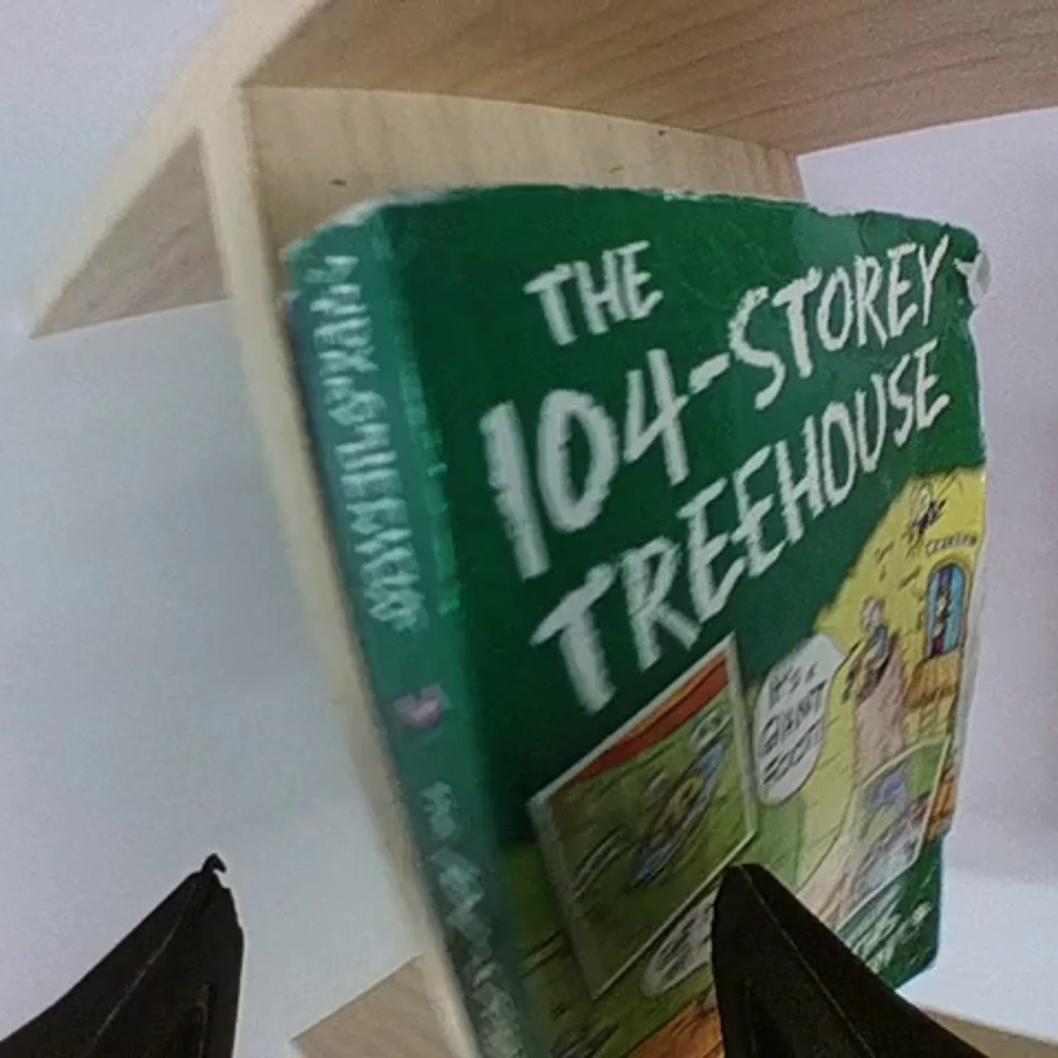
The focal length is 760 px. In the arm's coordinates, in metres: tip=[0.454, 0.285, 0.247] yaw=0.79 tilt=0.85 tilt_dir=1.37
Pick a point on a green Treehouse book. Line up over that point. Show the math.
Green Treehouse book: pixel (651, 450)
Going straight down, the gripper lands at: (475, 916)
Offset right in the image: about 0.011 m
Offset up in the image: about 0.061 m
Image right, in the arm's axes = (cos(yaw), sin(yaw)) = (cos(0.79), sin(0.79)) = (0.704, 0.710)
Image up, in the arm's axes = (-sin(yaw), cos(yaw)) = (-0.710, 0.704)
Move = offset right * image right + offset up * image up = 0.011 * (0.704, 0.710) + 0.061 * (-0.710, 0.704) = (-0.036, 0.051) m
New position = tip + move = (0.454, 0.285) + (-0.036, 0.051) = (0.418, 0.336) m
Distance to move = sqrt((-0.036)^2 + 0.051^2) = 0.062 m
Already lined up (within 0.02 m)? 0.062 >= 0.02, so no
